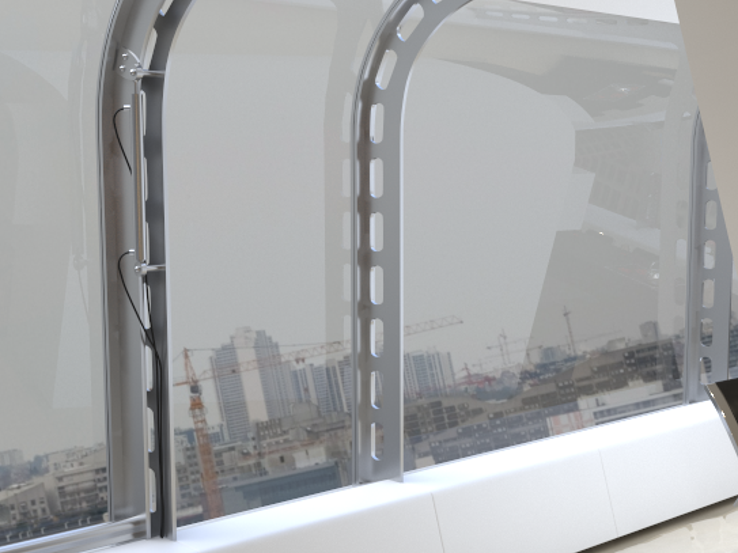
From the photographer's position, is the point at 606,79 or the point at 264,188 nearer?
the point at 264,188

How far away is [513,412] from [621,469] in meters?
0.78

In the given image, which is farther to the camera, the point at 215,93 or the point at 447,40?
the point at 447,40

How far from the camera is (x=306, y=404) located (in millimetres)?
6575

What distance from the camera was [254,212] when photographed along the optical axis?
6.25 m

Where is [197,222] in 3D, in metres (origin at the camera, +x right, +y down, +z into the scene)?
(-0.85, -0.27, 6.01)

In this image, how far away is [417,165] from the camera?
707 cm

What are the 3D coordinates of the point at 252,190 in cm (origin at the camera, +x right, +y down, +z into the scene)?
(-60, -44, 623)

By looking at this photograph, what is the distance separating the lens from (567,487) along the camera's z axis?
7.30 m

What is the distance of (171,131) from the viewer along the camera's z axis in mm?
5873

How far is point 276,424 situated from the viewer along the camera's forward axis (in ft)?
21.1

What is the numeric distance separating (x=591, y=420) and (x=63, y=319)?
13.9ft

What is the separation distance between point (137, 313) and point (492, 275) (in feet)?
9.06

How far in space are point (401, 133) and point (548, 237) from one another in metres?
1.83

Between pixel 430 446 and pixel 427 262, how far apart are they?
3.67ft

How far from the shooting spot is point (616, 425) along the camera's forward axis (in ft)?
26.9

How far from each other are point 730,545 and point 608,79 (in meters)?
3.20

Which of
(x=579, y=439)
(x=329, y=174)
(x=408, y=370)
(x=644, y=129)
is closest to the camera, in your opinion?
(x=329, y=174)

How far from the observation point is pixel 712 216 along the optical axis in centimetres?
936

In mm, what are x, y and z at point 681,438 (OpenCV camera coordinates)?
(2136, 1107, 8217)

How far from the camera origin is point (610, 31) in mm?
7739

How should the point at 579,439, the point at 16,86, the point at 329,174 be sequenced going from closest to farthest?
the point at 16,86 → the point at 329,174 → the point at 579,439

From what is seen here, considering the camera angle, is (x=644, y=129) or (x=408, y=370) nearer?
(x=408, y=370)
